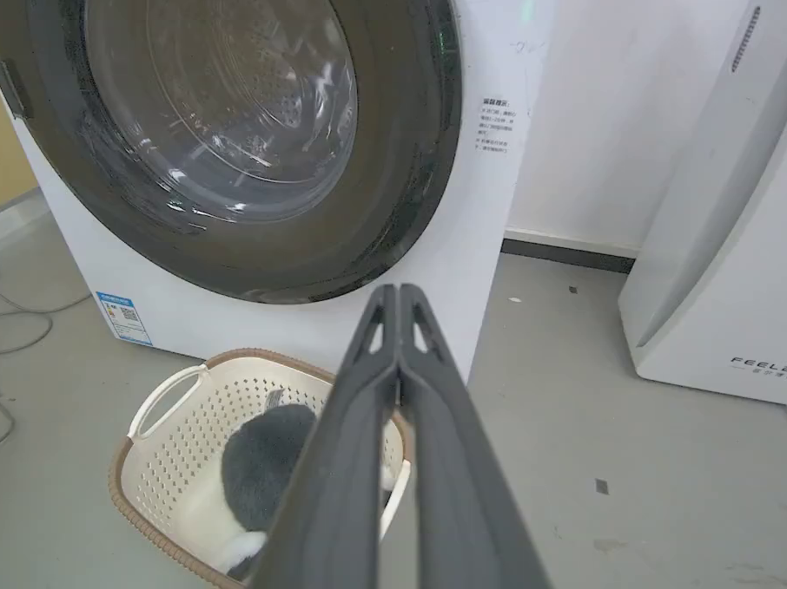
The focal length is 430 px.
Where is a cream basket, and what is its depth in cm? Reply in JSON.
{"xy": [169, 451], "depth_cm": 52.2}
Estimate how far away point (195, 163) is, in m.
0.53
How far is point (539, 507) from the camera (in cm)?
57.8
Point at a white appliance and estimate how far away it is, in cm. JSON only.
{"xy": [783, 299], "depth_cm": 56.9}
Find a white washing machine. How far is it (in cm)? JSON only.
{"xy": [270, 110], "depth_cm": 46.9}
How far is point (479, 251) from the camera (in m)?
0.46
